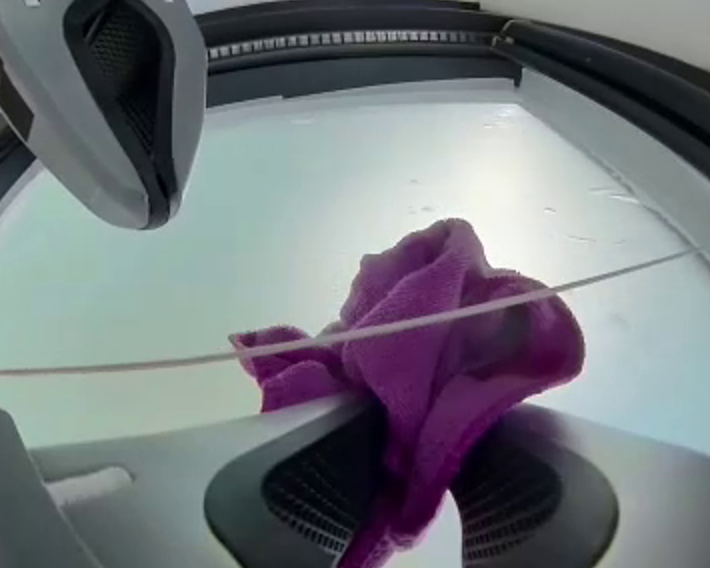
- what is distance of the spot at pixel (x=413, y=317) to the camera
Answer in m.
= 0.095
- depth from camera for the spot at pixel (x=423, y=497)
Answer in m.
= 0.083
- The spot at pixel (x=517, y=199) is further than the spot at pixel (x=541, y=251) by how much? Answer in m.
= 0.035
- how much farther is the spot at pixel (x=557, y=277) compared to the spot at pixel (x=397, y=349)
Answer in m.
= 0.066
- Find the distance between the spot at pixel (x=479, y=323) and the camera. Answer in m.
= 0.091
